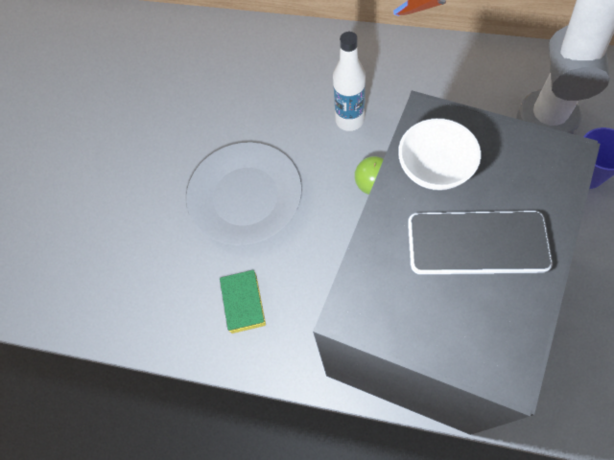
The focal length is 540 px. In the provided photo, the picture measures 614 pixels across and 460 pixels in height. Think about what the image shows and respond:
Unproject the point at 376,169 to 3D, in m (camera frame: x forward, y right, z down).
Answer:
(0.999, 0.128, -0.112)

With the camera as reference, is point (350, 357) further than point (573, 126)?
No

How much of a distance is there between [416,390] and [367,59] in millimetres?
757

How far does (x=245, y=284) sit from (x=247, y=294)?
21 millimetres

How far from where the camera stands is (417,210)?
676 millimetres

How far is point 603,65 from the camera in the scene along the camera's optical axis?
34.71 inches

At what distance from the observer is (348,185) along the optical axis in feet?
3.500

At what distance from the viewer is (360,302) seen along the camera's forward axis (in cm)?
63.5

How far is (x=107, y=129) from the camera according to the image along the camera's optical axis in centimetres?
116.8

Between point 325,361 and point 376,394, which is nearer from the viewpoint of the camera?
point 325,361

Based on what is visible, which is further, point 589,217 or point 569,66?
point 589,217

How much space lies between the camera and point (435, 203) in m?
0.678

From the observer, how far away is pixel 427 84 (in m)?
1.149

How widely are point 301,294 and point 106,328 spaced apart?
0.359 meters

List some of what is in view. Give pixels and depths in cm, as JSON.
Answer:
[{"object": "bottle", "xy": [349, 85], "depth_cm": 98.9}, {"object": "sponge", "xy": [242, 302], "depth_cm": 95.7}, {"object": "bowl", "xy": [438, 153], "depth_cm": 70.2}, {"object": "plate", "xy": [244, 194], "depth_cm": 107.3}]

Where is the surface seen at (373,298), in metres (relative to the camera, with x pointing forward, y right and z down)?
(0.635, 0.078, 0.080)

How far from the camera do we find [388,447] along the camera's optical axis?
5.553ft

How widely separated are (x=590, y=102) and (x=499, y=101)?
7.03 inches
